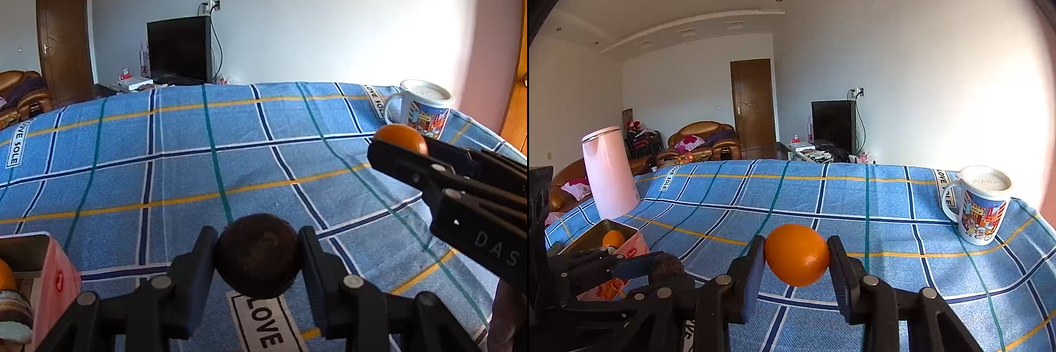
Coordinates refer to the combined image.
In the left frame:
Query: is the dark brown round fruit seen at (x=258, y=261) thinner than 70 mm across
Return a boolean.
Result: true
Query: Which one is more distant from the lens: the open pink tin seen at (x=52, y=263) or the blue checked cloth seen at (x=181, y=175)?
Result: the blue checked cloth
